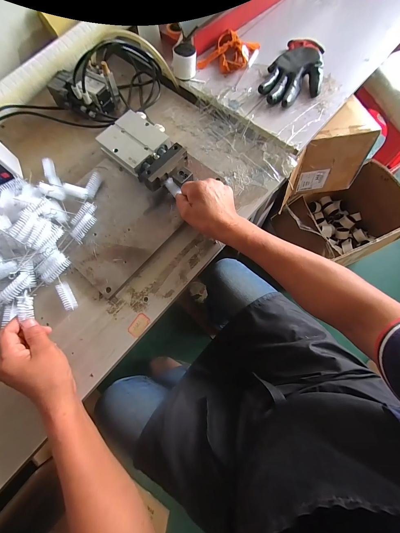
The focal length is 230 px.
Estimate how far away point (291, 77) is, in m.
0.479
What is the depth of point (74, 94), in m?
0.441
